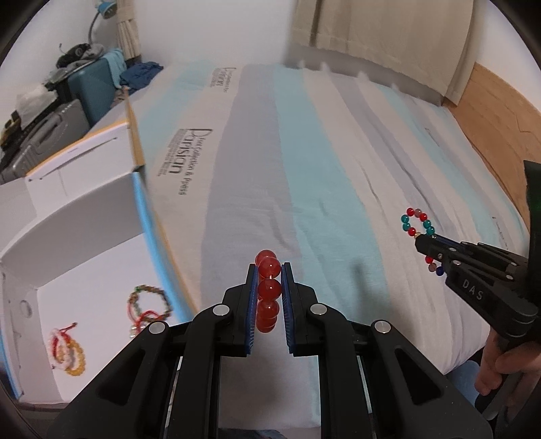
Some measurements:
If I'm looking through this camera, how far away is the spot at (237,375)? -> 20.1 centimeters
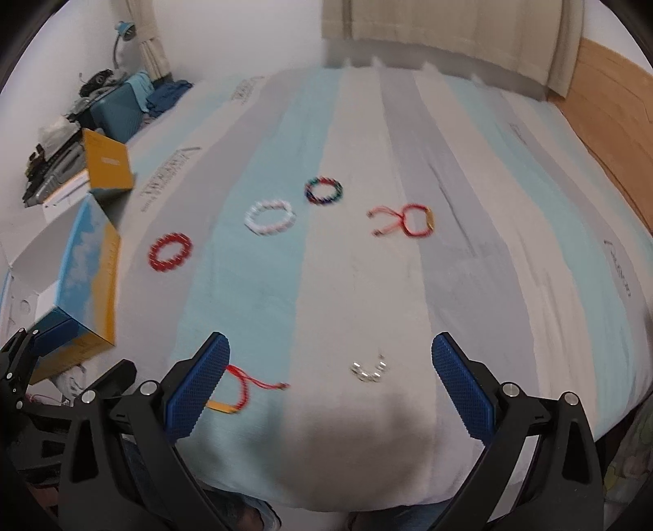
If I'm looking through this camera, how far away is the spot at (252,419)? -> 20.1 centimeters
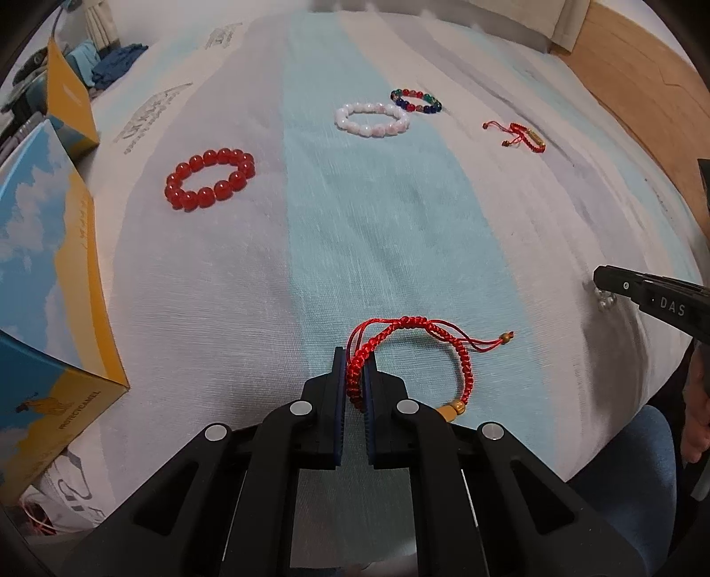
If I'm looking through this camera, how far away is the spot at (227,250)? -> 15.7 centimeters
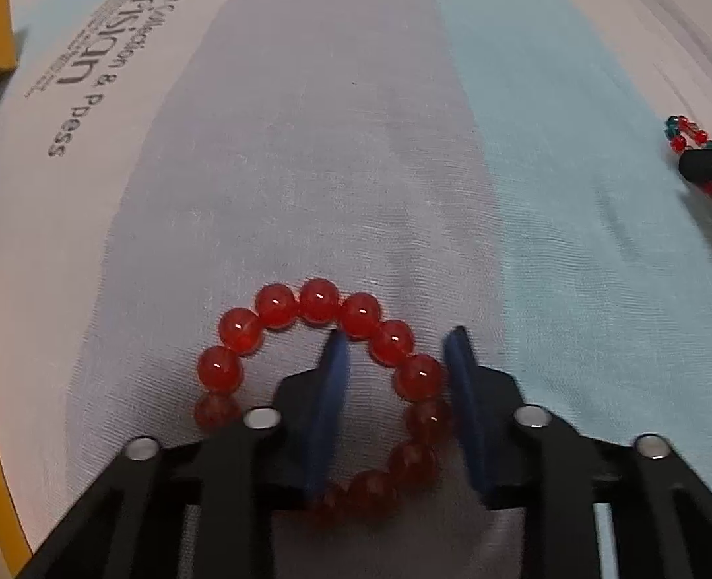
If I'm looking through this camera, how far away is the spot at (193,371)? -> 11.2 centimeters
